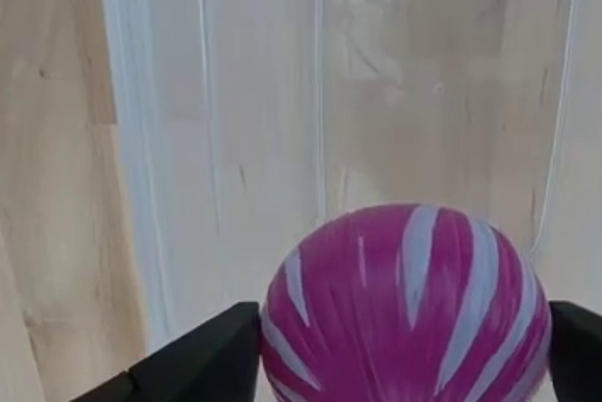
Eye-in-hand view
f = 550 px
| the magenta striped ball at x=406, y=346 distance (gripper tips) | 2.4 centimeters |
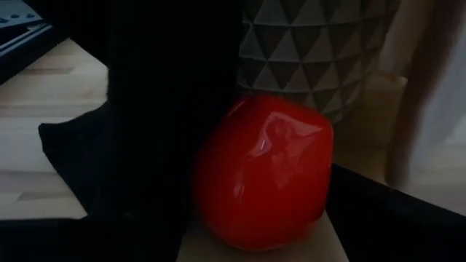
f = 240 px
| the glossy red toy fruit at x=263, y=171 distance (gripper tips) | 3.7 centimeters |
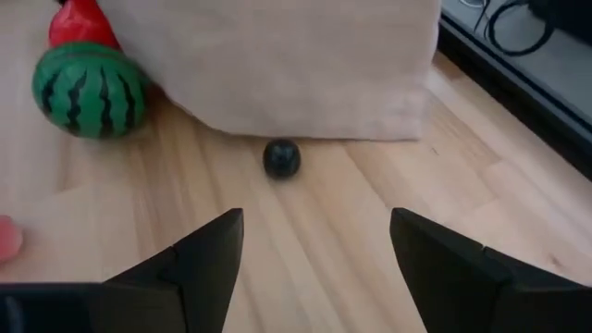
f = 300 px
| the striped green melon distance (gripper tips) | 16.0 centimeters |
